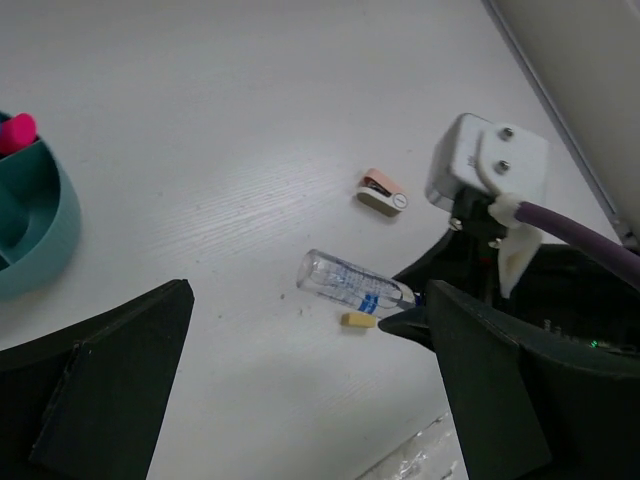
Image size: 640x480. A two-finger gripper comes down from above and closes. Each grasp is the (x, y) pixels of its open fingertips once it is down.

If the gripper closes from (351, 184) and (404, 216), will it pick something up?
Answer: Yes

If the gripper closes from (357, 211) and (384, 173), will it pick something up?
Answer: Yes

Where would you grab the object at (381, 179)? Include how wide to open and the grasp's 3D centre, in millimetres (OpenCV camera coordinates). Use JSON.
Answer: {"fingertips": [[357, 218], [396, 175]], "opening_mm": 90, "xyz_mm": [71, -64, 505]}

